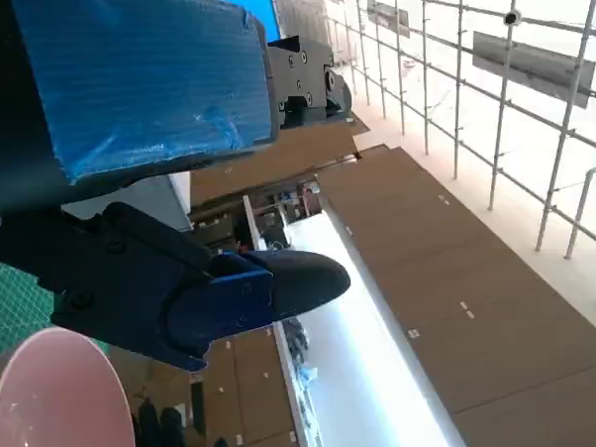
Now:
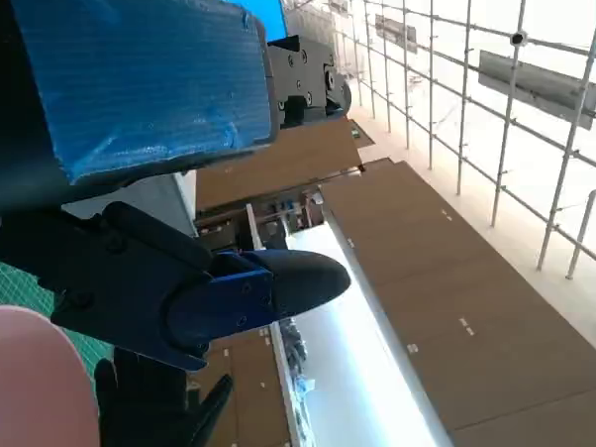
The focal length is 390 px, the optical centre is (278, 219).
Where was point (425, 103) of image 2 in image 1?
[419, 88]
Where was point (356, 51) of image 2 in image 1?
[349, 37]
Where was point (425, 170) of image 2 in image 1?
[421, 156]
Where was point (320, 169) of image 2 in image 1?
[316, 158]
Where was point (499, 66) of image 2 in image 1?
[493, 47]
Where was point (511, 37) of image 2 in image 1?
[504, 17]
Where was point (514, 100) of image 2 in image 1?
[509, 81]
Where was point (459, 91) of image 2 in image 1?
[454, 74]
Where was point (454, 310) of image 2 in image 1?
[454, 294]
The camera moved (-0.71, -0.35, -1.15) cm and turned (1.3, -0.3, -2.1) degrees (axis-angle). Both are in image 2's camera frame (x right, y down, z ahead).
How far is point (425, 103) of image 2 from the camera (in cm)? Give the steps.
Same point in image 1: (419, 88)
Lens distortion: small
With the camera's turn undone = (419, 88) rotated by (-1.3, 0.3, 2.1) degrees = (425, 103)
Shift in x = 425 − 425 = 0 px, too small to triangulate
Estimated depth ≈ 418.4 cm
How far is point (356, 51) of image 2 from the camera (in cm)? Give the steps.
Same point in image 1: (349, 37)
Lens distortion: small
With the camera's turn undone = (349, 37) rotated by (-1.3, 0.3, 2.1) degrees = (357, 50)
Shift in x = 357 − 356 = 1 px, too small to triangulate
Estimated depth ≈ 517.7 cm
